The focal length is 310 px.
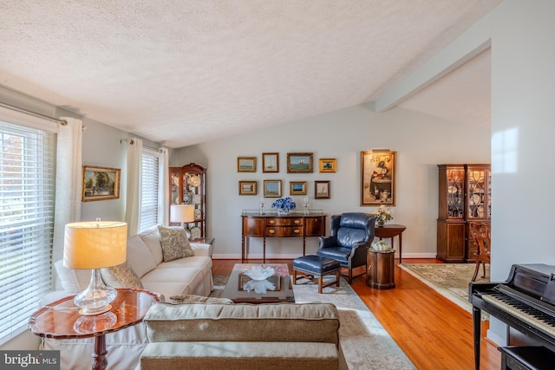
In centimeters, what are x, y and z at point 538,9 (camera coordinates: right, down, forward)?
(202, -136, 241)

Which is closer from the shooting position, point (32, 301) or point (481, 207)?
point (32, 301)

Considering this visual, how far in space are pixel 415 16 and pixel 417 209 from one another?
169 inches

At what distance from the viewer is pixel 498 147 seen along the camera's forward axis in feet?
9.40

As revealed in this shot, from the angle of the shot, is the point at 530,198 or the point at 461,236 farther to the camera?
the point at 461,236

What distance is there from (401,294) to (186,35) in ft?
13.1

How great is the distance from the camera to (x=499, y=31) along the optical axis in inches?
111

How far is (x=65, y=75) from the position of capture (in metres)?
2.20

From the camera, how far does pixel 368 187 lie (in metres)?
6.14

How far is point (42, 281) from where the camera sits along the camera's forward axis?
105 inches

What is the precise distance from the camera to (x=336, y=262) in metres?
4.36

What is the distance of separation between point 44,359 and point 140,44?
2235mm

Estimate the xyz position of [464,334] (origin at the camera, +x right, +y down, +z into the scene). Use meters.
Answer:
(1.86, 1.48, 3.09)

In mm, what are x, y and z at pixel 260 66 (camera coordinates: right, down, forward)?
(-161, -1128, 2951)

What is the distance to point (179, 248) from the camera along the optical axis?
4.12 metres

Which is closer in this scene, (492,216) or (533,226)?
(533,226)

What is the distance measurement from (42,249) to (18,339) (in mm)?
684

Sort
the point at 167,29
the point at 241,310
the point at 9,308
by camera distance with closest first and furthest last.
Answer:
the point at 241,310
the point at 167,29
the point at 9,308

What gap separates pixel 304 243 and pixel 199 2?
460 centimetres

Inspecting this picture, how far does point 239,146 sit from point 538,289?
16.3ft

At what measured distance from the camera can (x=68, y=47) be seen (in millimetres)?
1850

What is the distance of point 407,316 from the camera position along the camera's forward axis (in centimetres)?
350

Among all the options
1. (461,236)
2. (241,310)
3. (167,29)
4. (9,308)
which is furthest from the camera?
(461,236)
